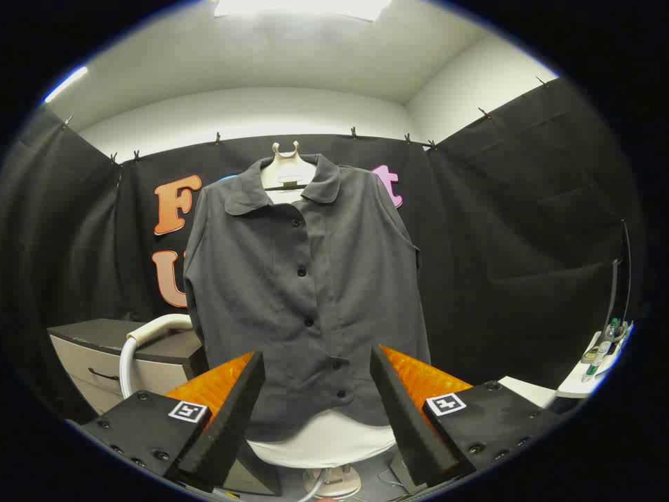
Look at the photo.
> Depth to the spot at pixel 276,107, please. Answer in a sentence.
From the lens, the spot at pixel 276,107 is about 134.9 centimeters away.
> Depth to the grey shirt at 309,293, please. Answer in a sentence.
From the lens, the grey shirt at 309,293 is about 39.2 centimeters away.
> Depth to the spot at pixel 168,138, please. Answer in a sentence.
From the lens, the spot at pixel 168,138 is about 103.5 centimeters away.
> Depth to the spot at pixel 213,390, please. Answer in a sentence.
From the lens, the spot at pixel 213,390 is about 7.9 centimeters away.
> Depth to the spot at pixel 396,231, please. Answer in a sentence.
From the lens, the spot at pixel 396,231 is about 44.4 centimeters away.
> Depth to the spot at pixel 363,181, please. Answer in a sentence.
From the lens, the spot at pixel 363,181 is about 49.9 centimeters away.
